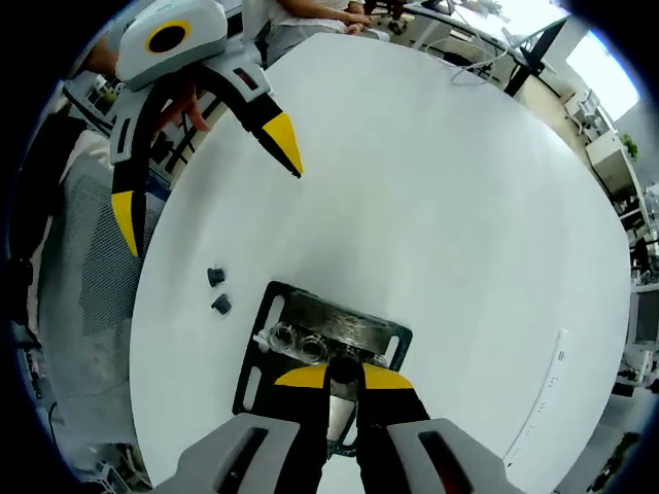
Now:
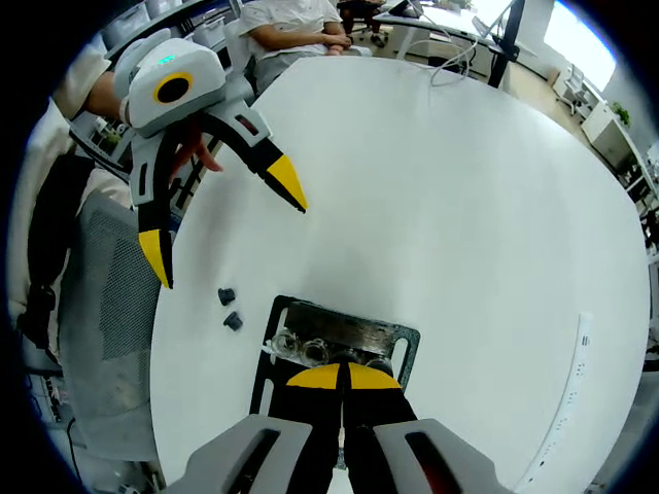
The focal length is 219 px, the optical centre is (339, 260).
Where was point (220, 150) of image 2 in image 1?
[219, 119]
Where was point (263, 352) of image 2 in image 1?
[252, 340]
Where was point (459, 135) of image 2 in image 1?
[471, 137]
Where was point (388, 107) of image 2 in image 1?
[403, 96]
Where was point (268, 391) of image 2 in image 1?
[254, 379]
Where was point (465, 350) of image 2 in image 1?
[452, 352]
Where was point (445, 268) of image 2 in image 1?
[442, 269]
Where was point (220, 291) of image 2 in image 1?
[210, 271]
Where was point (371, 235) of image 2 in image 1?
[373, 227]
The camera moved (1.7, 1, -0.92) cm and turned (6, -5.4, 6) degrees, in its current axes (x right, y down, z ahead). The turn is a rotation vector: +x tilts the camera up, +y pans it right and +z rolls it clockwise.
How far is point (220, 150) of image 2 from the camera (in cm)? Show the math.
Match in image 1: (219, 119)
Lens distortion: too large to triangulate
Estimated depth ≈ 27.0 cm
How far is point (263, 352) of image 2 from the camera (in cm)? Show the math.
Match in image 1: (252, 340)
Lens distortion: too large to triangulate
Estimated depth ≈ 18.6 cm
